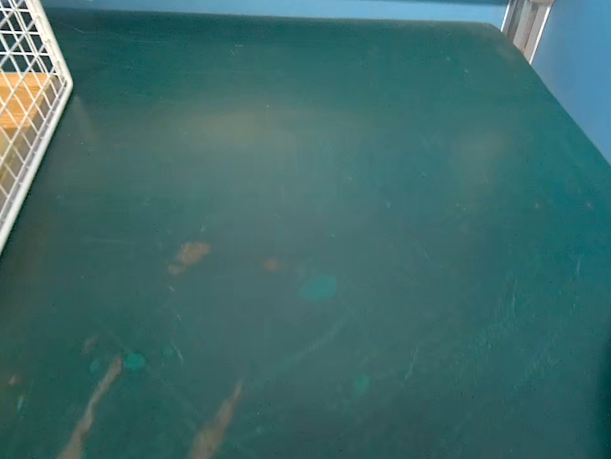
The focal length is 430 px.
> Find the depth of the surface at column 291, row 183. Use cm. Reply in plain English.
The depth of the surface at column 291, row 183 is 29.1 centimeters.
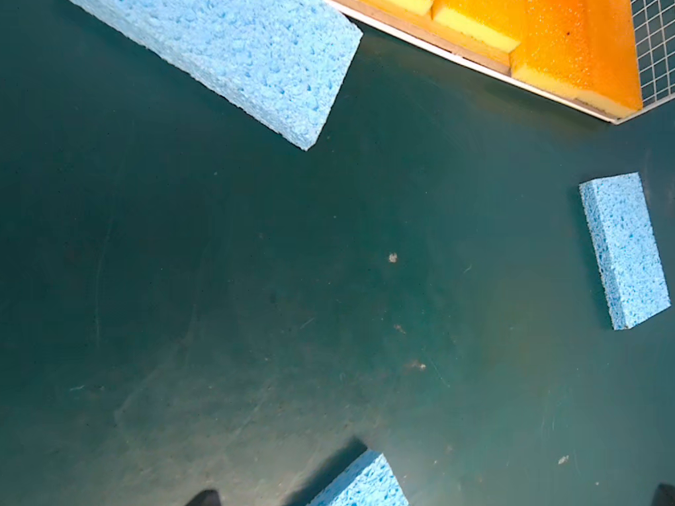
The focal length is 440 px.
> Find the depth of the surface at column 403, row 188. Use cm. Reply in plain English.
The depth of the surface at column 403, row 188 is 26.6 centimeters.
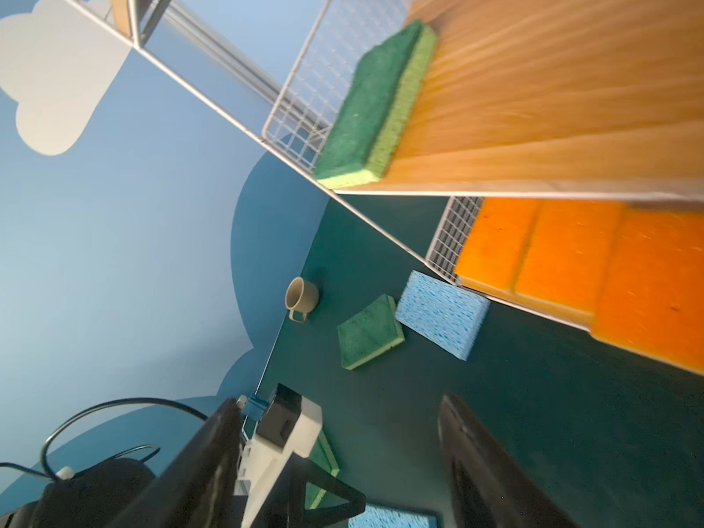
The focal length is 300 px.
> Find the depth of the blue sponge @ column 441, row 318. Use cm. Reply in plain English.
The depth of the blue sponge @ column 441, row 318 is 40.7 centimeters.
